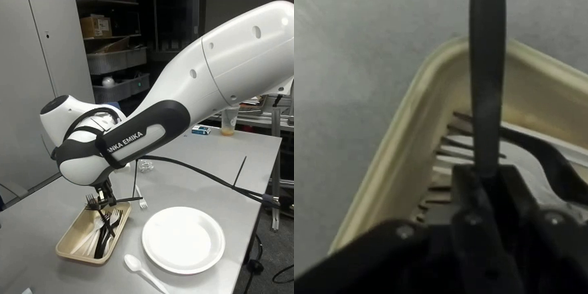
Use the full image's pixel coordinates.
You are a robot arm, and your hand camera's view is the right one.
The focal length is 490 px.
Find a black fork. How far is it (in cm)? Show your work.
Location: (487, 40)
Opposite edges: (469, 46), (505, 46)
Size in the image = 505 − 469 = 36 px
Real size ≈ 1.2 cm
Distance from the camera = focal length × real size ÷ size in the image = 490 × 1.2 ÷ 36 = 16.3 cm
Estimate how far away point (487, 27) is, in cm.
15.7
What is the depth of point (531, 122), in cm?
22.7
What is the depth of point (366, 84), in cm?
24.7
